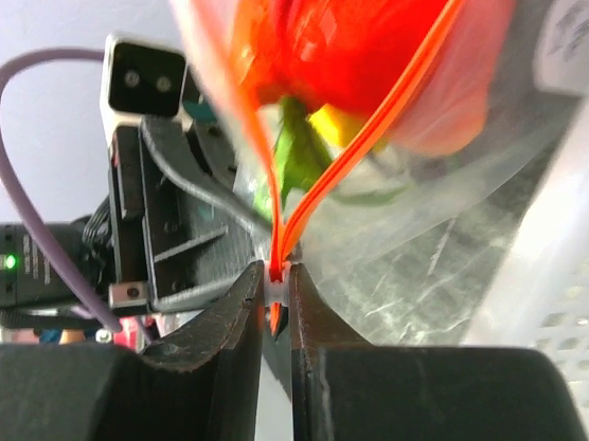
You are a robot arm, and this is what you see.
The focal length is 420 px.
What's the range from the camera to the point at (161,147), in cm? 20.7 cm
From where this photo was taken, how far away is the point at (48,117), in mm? 618 mm
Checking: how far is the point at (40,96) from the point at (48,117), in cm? 3.2 cm
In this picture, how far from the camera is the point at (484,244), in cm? 25.3 cm
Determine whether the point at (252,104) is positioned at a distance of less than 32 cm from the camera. yes
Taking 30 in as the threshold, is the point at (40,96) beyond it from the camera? no
